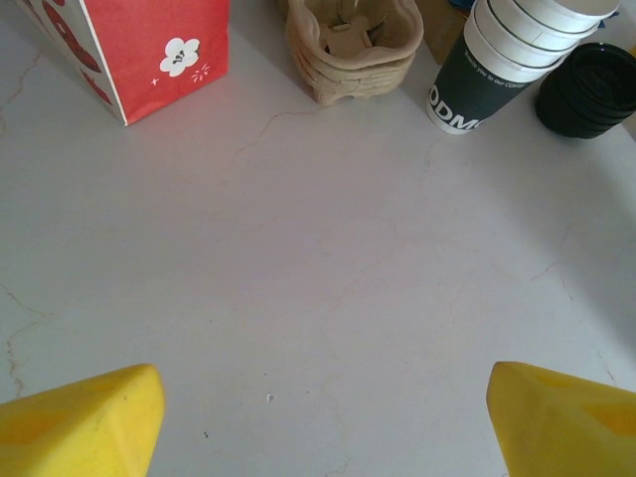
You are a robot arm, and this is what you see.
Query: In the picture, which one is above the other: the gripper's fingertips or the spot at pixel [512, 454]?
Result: the gripper's fingertips
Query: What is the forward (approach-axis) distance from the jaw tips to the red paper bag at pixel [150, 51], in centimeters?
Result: about 24.0 cm
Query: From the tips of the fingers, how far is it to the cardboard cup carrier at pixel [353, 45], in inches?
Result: about 13.6 in
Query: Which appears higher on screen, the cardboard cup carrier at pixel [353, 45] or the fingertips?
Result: the cardboard cup carrier at pixel [353, 45]
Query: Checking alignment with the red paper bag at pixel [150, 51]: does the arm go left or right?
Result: left
